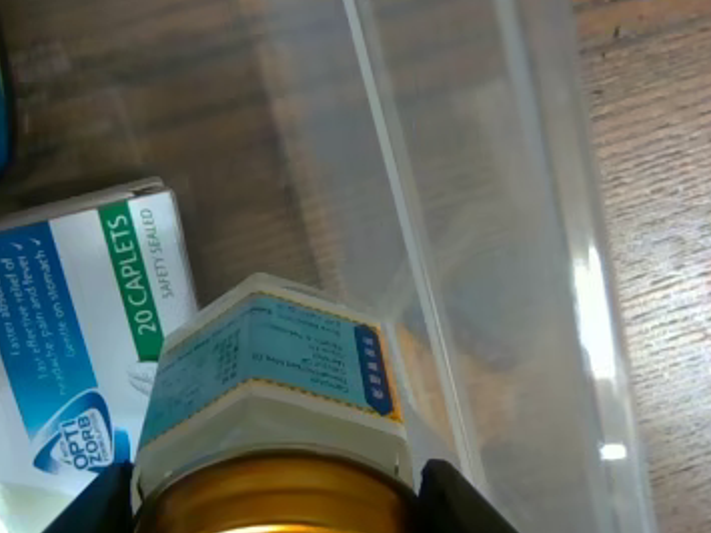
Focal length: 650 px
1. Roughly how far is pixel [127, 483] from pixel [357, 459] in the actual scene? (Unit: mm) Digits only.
31
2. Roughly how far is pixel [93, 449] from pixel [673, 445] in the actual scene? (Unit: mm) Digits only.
151
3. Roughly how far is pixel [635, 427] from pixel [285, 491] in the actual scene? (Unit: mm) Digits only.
135
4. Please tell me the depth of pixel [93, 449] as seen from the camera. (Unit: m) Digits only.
0.144
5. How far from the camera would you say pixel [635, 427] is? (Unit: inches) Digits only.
7.1
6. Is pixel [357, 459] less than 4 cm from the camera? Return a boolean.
false
